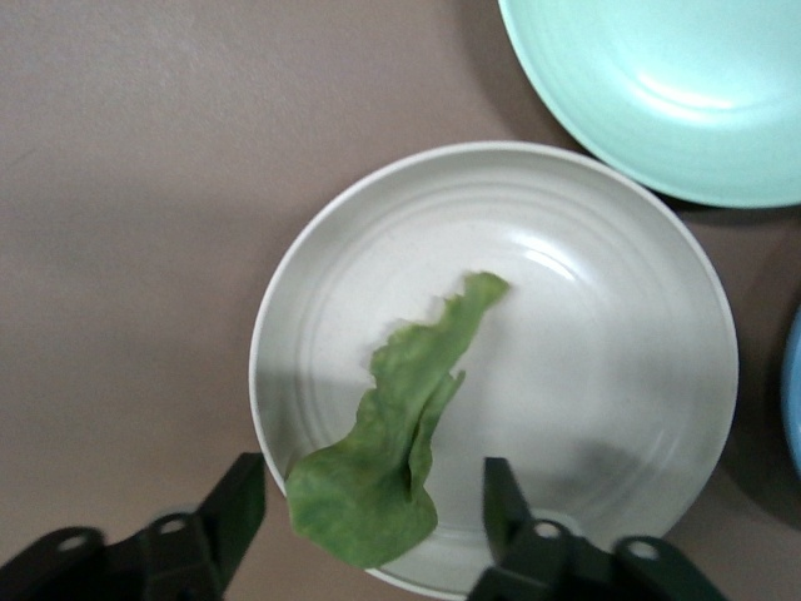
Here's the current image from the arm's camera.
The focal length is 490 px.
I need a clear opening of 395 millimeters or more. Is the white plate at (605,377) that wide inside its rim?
nope
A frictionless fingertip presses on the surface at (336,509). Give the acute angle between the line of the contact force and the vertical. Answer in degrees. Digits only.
15
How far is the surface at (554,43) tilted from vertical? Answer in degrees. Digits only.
61
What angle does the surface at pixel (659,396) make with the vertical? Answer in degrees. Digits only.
73
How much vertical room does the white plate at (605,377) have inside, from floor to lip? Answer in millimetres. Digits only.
19
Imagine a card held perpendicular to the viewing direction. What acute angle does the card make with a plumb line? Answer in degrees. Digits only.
79
